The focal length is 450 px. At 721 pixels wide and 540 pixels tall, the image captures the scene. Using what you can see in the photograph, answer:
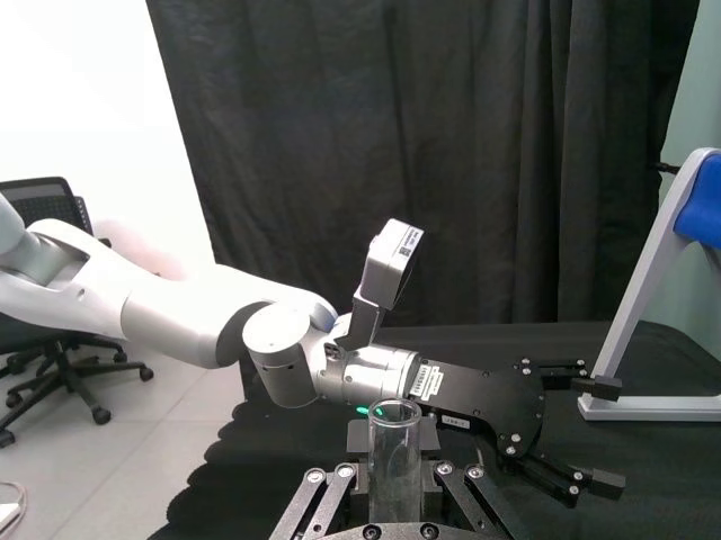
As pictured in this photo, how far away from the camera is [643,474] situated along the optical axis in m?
0.396

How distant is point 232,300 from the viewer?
41.8 cm

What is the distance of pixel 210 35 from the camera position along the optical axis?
1181 millimetres

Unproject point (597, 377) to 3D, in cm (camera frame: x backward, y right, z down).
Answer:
(-32.9, 17.3, 7.5)

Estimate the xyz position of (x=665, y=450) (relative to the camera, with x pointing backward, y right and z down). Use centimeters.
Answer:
(-42.0, 28.7, 16.6)

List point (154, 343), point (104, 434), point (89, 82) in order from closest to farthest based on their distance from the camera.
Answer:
1. point (154, 343)
2. point (104, 434)
3. point (89, 82)

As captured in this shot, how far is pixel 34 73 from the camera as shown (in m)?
2.062

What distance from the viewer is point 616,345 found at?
43.9 cm

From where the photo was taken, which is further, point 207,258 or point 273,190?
point 207,258

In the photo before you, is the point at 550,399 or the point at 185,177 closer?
the point at 550,399

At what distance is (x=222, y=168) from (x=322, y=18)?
18.86 inches

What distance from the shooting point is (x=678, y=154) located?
1.048 meters

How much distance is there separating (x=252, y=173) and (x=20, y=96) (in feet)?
5.510

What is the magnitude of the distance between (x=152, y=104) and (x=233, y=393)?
4.441 ft

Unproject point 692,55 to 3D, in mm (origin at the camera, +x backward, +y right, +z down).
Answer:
(-975, 725, -492)

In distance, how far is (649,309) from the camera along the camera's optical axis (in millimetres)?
1194

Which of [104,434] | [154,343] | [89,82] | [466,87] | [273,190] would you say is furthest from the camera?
[89,82]

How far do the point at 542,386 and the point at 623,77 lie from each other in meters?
0.622

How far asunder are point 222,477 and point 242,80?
106.8 cm

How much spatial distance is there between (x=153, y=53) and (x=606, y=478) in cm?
225.2

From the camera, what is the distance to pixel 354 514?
0.147m

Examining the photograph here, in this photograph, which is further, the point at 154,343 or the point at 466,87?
the point at 466,87

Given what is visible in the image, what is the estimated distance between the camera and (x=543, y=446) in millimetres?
443
